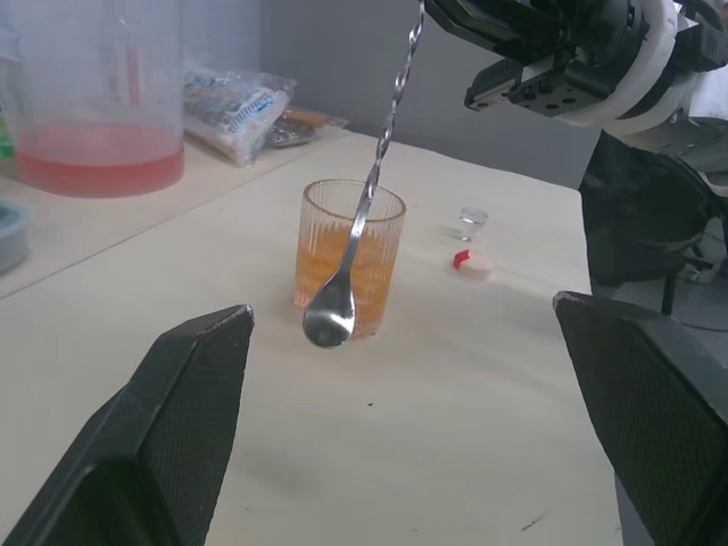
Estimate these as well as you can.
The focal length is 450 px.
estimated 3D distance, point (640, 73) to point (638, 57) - 0.8cm.
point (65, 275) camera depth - 32.4cm.
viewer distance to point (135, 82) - 41.3cm.
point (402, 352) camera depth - 30.5cm.
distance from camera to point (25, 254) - 32.7cm.
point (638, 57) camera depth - 20.6cm.
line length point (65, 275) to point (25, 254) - 3.6cm.
